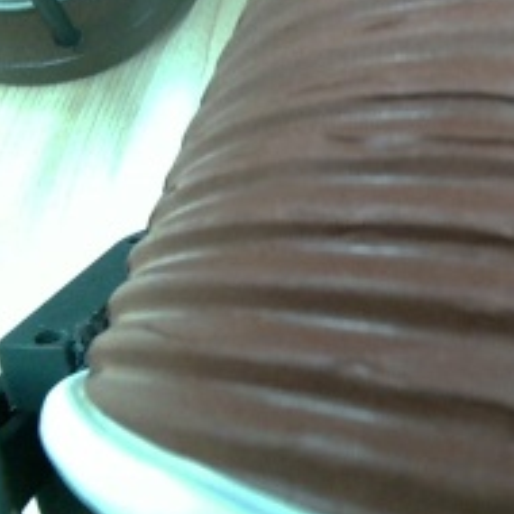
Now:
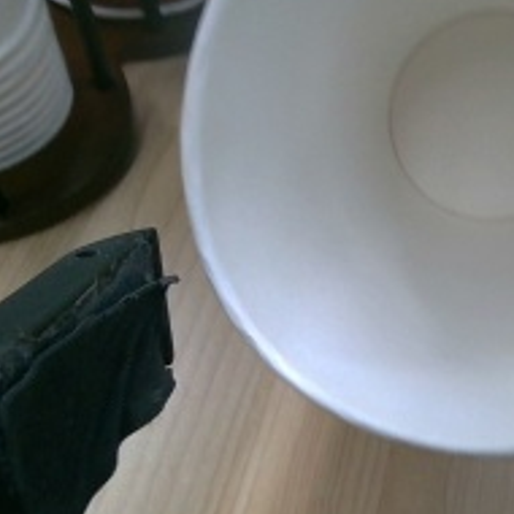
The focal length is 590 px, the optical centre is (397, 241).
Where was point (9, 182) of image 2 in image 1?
[78, 10]
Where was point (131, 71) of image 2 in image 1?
out of view
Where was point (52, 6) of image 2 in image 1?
out of view
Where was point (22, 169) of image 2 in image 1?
out of view
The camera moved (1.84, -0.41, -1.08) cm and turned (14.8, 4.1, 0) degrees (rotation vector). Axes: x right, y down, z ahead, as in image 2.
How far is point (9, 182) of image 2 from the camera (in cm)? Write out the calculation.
In image 1: (78, 10)
Lens distortion: small
Corrected for the turn = (78, 10) rotated by (-14.8, -4.1, 0) degrees = (44, 167)
Shift in x = 44 − 9 = 35 px
Pixels from centre = 44 − 397 = -353 px
Depth = (focal length × move right − pixels from centre × move ahead) ÷ shift = (590 × 1.84 − (-353) × (-1.08)) ÷ 35 = (1085.6 − 381.24) ÷ 35 = 704.36 ÷ 35 = 20.1 cm
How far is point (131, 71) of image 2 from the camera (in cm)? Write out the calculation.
In image 1: out of view, so can't triangulate
Depth ≈ 25.5 cm
